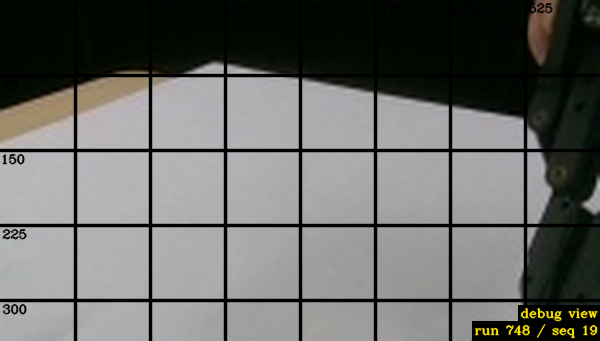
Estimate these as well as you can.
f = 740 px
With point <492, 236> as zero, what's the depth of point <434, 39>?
82.3 centimeters.
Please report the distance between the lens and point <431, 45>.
123.6 centimeters.
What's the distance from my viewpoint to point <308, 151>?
51.0 centimeters.
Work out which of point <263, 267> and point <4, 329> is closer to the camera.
Point <4, 329>.
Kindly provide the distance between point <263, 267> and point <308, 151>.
16.4 centimeters.
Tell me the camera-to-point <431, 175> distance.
48.2 centimeters.
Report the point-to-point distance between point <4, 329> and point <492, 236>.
25.3 centimeters.
